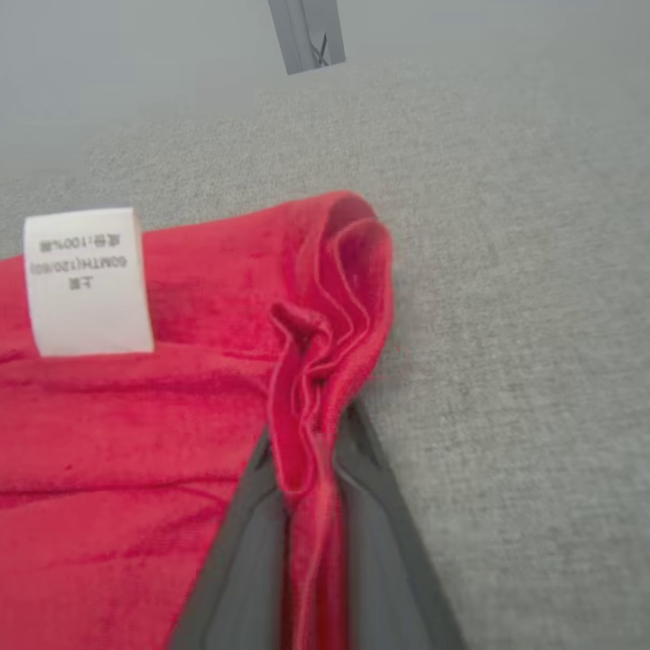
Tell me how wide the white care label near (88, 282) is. 2.7 cm
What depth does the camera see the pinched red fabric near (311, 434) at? 8.2 cm
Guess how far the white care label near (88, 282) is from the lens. 10.0 cm
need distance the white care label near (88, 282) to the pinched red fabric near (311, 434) 6.2 cm
